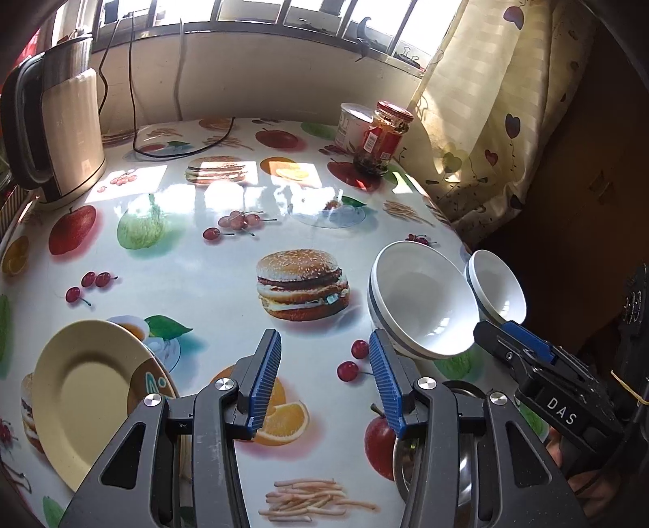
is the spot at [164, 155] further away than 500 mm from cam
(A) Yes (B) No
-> (B) No
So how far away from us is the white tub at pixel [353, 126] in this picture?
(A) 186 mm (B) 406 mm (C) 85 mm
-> (B) 406 mm
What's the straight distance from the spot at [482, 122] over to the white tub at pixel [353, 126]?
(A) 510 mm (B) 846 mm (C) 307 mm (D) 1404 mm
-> (C) 307 mm
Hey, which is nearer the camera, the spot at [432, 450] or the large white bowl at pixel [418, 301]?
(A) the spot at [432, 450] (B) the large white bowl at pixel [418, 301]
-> (A) the spot at [432, 450]
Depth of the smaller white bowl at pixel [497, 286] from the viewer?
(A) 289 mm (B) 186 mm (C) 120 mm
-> (A) 289 mm
